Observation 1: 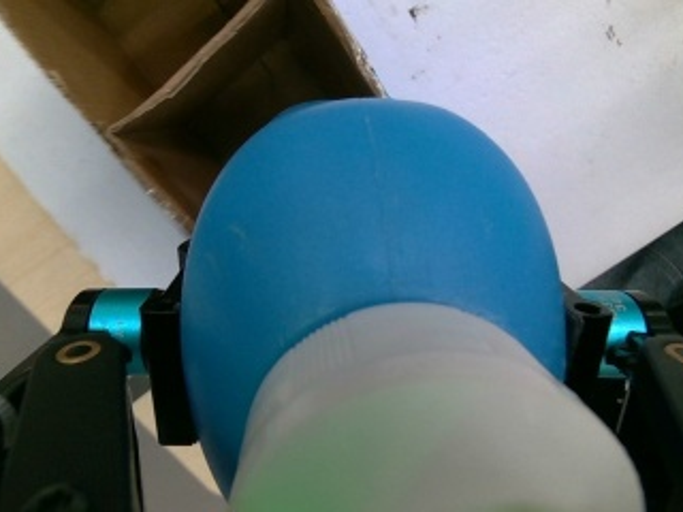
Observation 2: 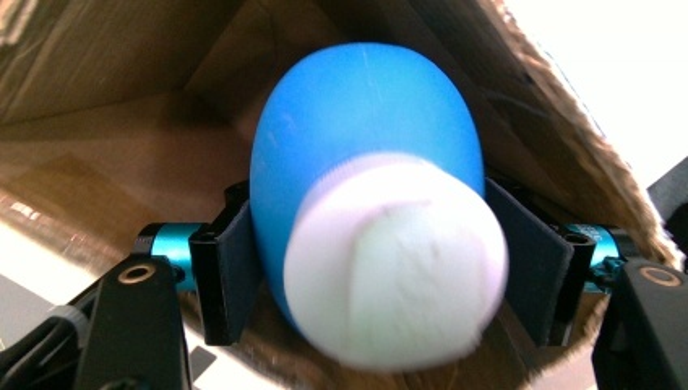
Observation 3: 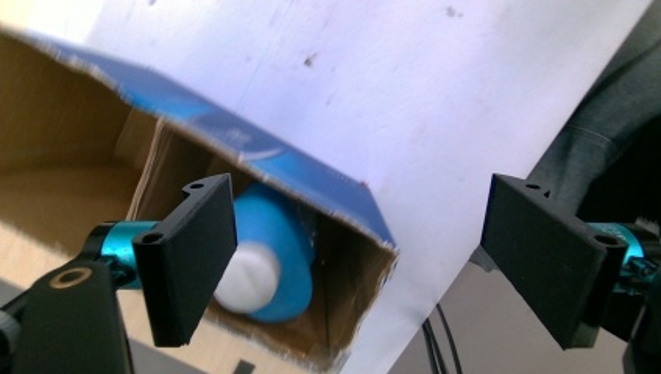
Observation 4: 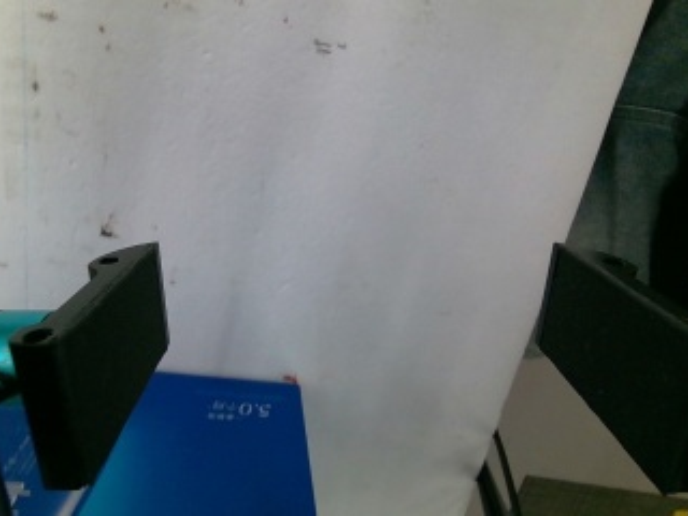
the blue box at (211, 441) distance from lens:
22 cm
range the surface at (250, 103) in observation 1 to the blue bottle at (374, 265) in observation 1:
28 cm
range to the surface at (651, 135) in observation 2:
25 cm
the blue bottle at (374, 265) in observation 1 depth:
8 cm
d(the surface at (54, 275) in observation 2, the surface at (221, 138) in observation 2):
18 cm
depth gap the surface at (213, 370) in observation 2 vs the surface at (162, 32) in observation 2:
16 cm
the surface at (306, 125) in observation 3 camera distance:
34 cm
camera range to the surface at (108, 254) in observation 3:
8 cm
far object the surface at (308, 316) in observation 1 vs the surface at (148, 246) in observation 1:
the surface at (148, 246) in observation 1
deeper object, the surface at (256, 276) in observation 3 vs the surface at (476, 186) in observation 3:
the surface at (476, 186) in observation 3
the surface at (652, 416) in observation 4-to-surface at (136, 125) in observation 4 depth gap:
14 cm
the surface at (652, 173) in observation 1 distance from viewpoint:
37 cm
